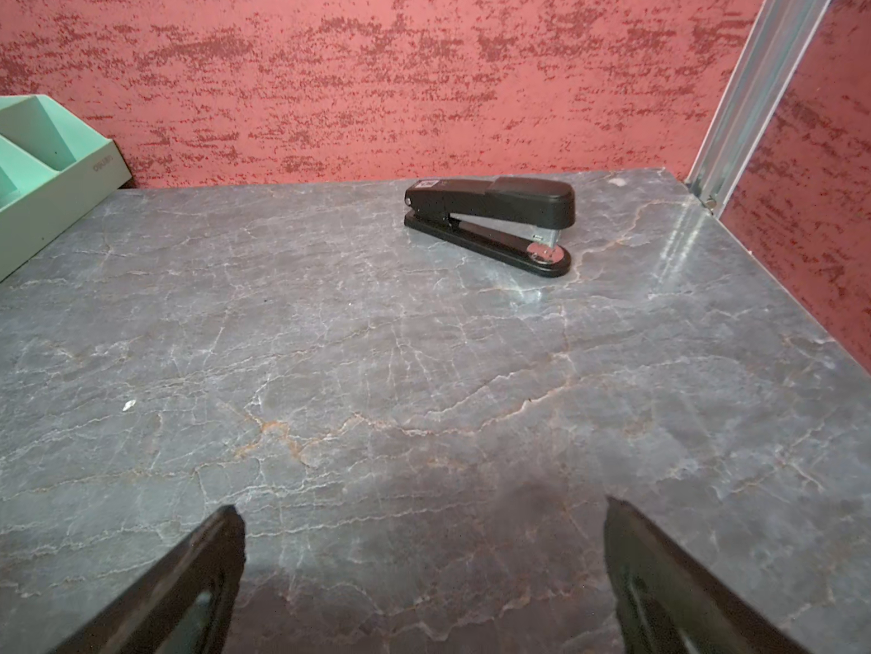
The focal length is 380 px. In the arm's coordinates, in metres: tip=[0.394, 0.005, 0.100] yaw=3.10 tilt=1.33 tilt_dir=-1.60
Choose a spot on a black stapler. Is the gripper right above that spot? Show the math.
Black stapler: pixel (519, 200)
Going straight down, the gripper lands at: (431, 622)
Gap right in the image ~ 0.072 m
Gap up in the image ~ 0.220 m
Image right, in the arm's axes = (cos(yaw), sin(yaw)) = (cos(3.10), sin(3.10)) = (-0.999, 0.042)
Image up, in the arm's axes = (-sin(yaw), cos(yaw)) = (-0.042, -0.999)
Move = gap right * image right + gap up * image up = 0.072 * (-0.999, 0.042) + 0.220 * (-0.042, -0.999) = (-0.081, -0.217) m
New position = tip + move = (0.394, 0.005) + (-0.081, -0.217) = (0.313, -0.212) m
Distance to move = sqrt((-0.081)**2 + (-0.217)**2) = 0.232 m
Lined up (within 0.02 m)? 0.232 >= 0.02, so no
